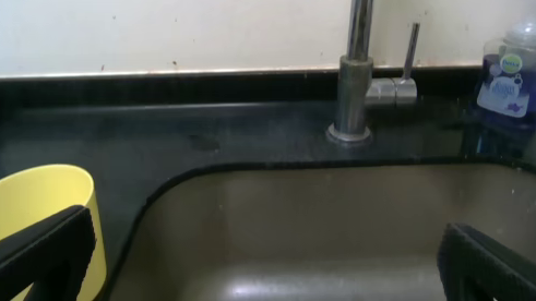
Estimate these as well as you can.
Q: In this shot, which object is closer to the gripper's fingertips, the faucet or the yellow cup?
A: The yellow cup
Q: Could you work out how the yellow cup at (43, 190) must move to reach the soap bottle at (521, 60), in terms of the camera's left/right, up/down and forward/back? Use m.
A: Right by 0.447 metres, then up by 0.113 metres, then forward by 0.147 metres
